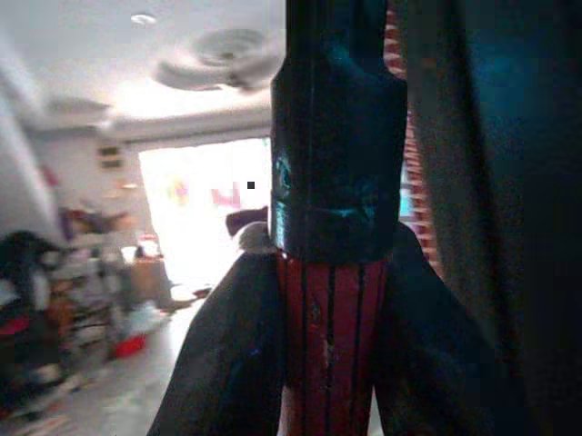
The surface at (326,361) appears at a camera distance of 2.7 inches.
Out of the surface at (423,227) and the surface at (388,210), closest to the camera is the surface at (388,210).
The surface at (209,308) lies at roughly 2.5 inches from the camera.
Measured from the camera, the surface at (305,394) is 2.9 inches away.
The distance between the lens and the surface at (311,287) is 2.5 inches.
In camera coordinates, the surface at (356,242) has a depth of 2.4 inches.
